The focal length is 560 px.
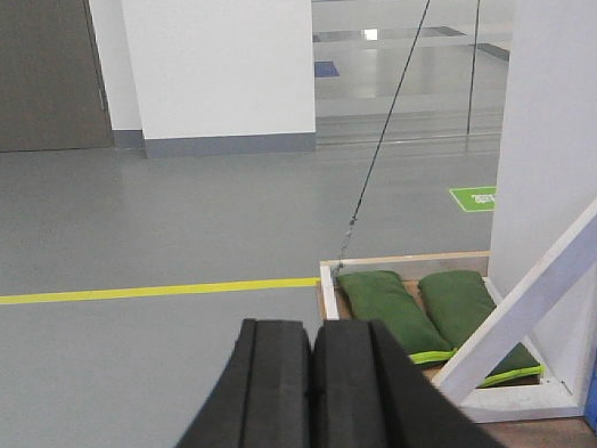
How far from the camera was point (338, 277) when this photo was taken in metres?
1.774

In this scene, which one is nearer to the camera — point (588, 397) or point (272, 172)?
point (588, 397)

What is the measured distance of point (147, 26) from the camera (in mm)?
2902

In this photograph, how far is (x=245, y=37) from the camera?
2.925 m

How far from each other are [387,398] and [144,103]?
3171 millimetres

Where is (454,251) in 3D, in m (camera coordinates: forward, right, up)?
(2.057, 0.573, -0.100)

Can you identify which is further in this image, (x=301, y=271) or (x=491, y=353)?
(x=301, y=271)

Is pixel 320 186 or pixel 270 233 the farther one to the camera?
pixel 320 186

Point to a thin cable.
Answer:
(389, 115)

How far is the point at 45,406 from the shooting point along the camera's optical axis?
1.431m

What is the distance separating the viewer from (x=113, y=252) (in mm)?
2181

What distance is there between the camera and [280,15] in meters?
2.881

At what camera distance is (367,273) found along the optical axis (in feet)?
5.794

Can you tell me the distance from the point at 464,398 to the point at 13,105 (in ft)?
10.116

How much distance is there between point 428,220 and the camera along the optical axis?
90.53 inches

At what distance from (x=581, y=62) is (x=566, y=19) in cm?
11.6

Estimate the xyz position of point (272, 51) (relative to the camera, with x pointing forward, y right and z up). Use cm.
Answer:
(295.6, -13.5, 91.3)

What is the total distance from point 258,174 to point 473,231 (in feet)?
3.787
